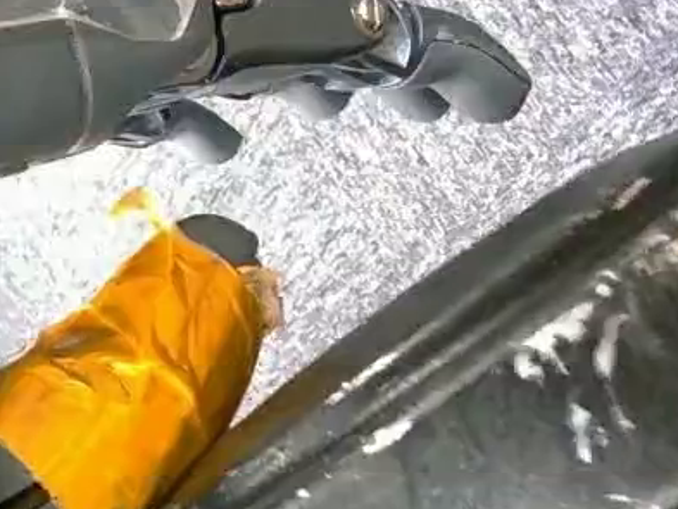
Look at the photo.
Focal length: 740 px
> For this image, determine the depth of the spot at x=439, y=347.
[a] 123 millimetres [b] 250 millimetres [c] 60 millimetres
c
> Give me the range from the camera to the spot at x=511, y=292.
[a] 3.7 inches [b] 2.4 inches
b
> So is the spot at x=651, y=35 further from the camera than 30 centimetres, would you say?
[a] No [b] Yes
b
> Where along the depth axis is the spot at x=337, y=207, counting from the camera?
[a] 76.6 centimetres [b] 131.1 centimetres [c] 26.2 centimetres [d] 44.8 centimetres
a
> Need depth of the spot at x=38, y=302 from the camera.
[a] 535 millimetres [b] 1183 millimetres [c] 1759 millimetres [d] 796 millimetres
b
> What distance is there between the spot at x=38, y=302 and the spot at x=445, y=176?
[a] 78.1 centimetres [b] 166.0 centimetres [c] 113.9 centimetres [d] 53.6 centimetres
a
